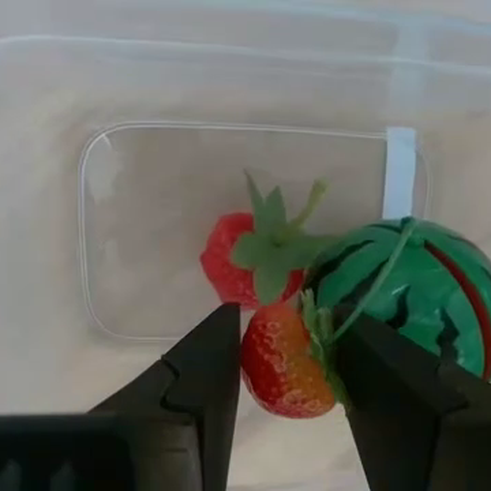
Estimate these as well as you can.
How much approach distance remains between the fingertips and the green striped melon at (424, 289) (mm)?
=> 7 mm.
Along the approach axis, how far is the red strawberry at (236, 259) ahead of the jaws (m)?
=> 0.036 m.
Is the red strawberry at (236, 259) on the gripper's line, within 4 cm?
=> Yes.
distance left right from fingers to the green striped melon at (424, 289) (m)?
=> Right 0.035 m.
